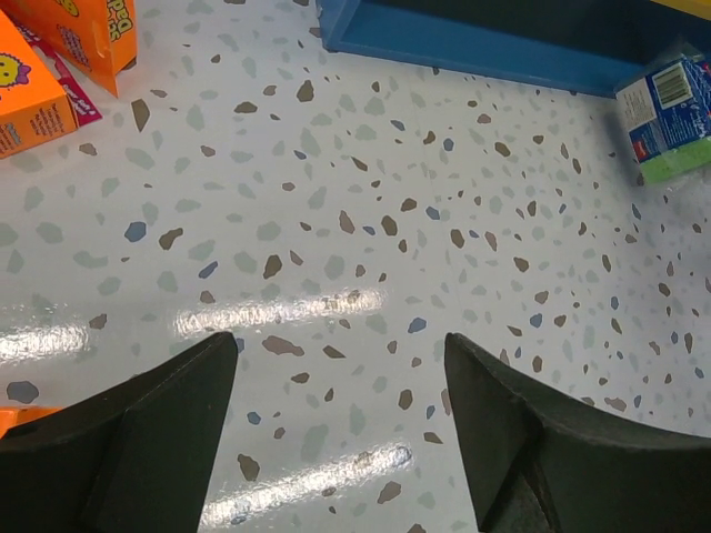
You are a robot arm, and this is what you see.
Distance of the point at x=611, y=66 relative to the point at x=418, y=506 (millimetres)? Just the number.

593

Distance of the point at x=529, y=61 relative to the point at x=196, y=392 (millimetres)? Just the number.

534

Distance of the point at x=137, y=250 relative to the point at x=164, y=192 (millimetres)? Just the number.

46

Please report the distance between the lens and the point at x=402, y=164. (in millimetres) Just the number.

399

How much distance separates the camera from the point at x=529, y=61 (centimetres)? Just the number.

50.2

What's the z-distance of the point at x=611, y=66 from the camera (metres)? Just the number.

0.573

